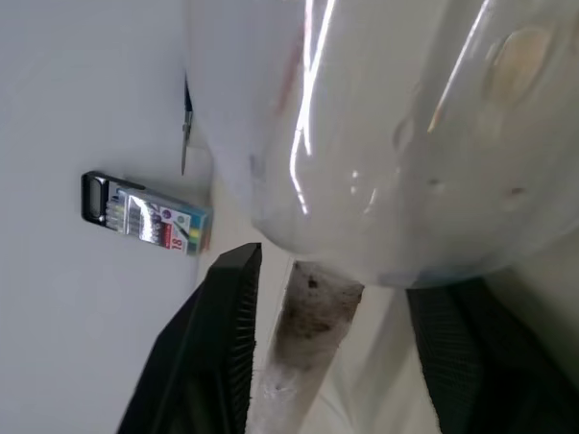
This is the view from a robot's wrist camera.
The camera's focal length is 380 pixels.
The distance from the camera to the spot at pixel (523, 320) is three inches.
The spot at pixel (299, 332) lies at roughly four inches from the camera.
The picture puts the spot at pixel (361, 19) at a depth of three inches.
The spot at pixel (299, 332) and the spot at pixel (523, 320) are two inches apart.
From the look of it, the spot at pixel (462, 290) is three inches from the camera.
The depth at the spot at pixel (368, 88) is three inches.
